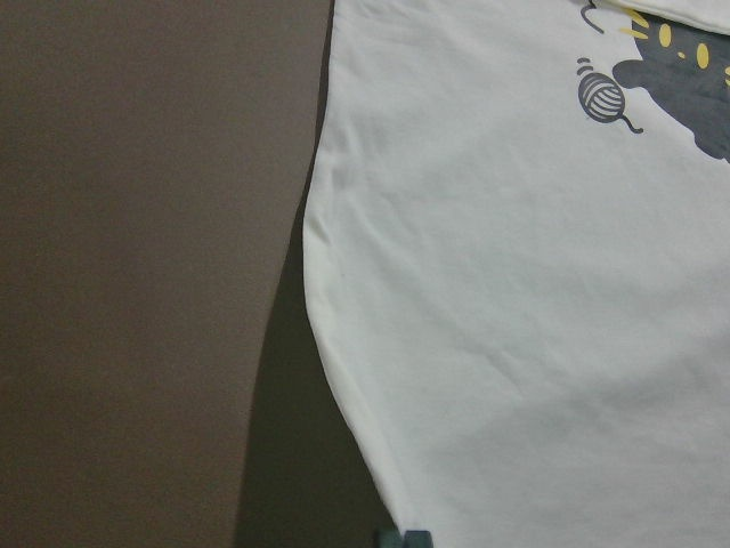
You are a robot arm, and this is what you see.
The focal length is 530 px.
I'd like the distance from the camera to the spot at <626, 122>.
Answer:
12.1 inches
How far would I have to move to get from the spot at <484, 528> to the spot at <121, 117> in a straight line?
Answer:
9.2 inches
Say the depth of the spot at <343, 426>.
Answer:
8.8 inches
How far into the scene is the spot at <113, 335>, counting from the camera?
Answer:
8.1 inches
